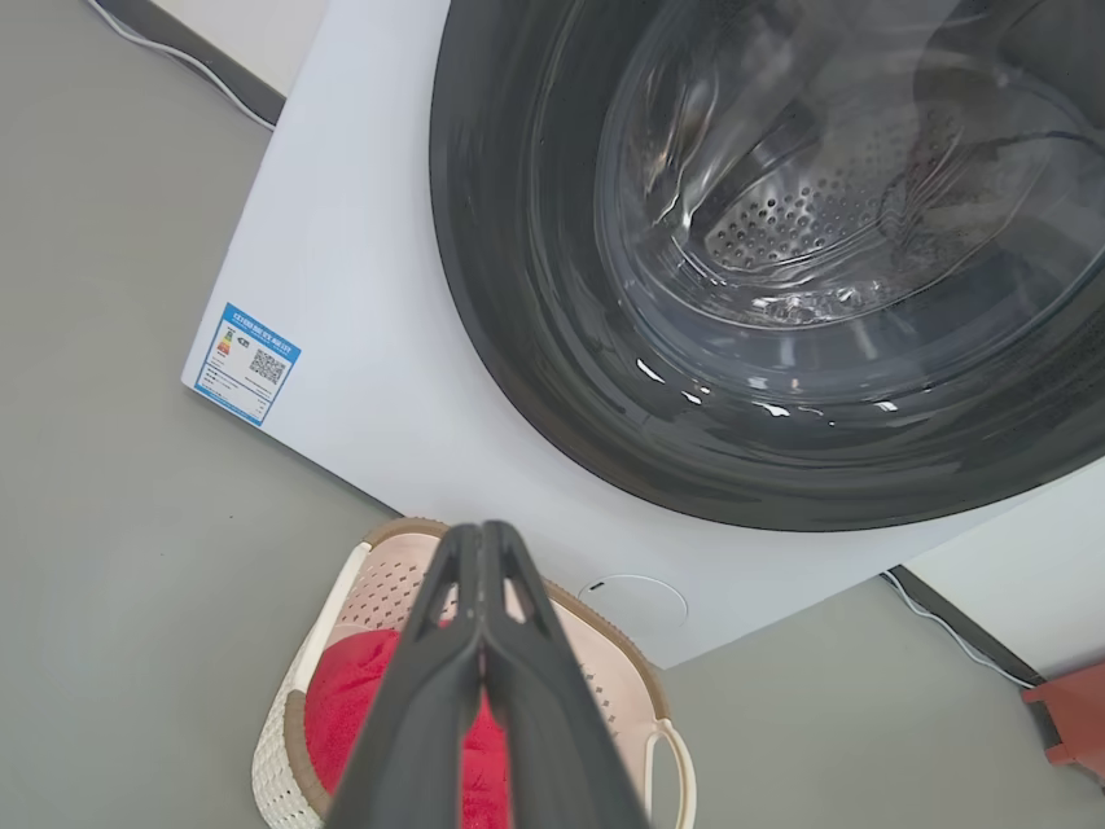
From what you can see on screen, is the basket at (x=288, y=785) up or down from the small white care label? down
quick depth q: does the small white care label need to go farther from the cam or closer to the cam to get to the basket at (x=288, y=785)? closer
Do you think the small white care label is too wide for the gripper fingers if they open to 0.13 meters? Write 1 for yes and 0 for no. 0
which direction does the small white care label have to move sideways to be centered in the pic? right
